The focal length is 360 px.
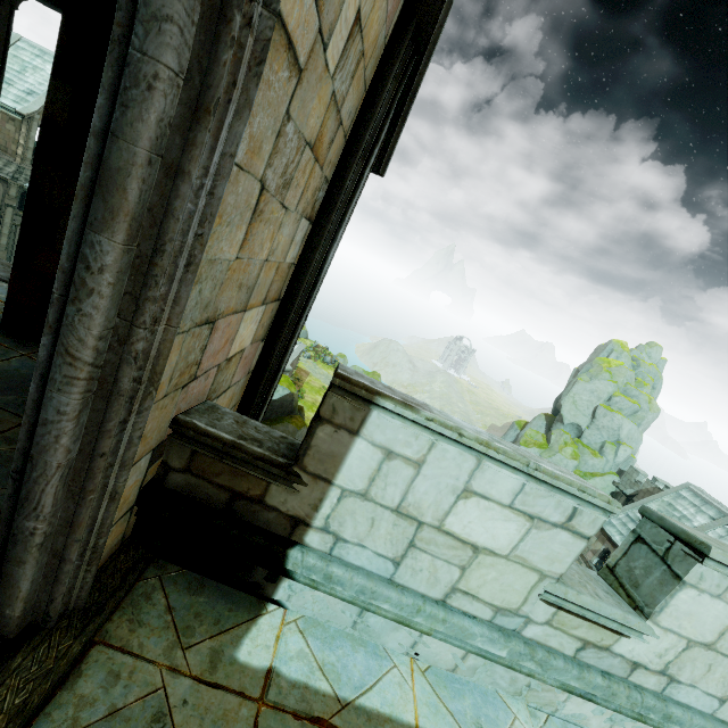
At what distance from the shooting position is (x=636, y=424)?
35.8 meters

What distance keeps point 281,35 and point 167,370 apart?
1764 millimetres

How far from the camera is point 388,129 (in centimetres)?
415

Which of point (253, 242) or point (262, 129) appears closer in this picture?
point (262, 129)

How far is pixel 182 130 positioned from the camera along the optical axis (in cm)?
140

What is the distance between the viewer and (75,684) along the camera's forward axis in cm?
200

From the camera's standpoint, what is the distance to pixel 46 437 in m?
1.66

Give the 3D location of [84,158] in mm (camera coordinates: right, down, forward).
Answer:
(-1092, -803, 1423)

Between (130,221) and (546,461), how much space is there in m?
3.21

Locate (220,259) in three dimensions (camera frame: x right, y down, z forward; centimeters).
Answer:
(-83, -60, 211)

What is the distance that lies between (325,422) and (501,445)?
1265mm

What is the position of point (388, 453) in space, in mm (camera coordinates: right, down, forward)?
(171, 624, 2543)

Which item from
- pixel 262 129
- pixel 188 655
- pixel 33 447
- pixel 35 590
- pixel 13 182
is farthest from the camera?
pixel 13 182

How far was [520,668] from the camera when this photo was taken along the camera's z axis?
2.96 meters

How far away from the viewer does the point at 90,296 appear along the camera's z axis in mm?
1477

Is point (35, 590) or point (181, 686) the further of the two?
point (181, 686)

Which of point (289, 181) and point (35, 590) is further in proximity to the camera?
point (289, 181)

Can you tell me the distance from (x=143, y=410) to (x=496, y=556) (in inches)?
102

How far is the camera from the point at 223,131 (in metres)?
1.47

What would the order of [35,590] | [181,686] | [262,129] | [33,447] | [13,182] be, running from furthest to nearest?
[13,182]
[181,686]
[35,590]
[262,129]
[33,447]

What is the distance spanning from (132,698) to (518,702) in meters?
2.98

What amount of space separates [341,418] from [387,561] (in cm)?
121

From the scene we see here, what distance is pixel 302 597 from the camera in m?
2.89
